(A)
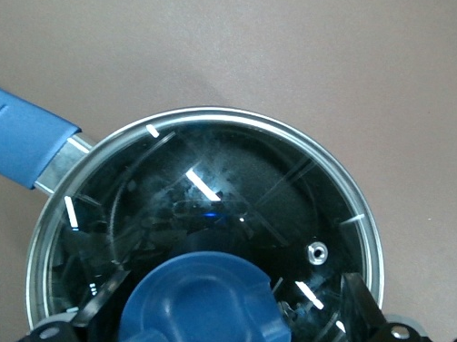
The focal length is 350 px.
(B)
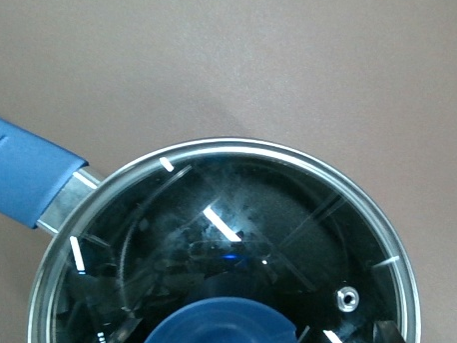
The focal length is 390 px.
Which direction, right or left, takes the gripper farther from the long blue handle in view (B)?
right

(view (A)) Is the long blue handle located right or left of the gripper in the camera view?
left

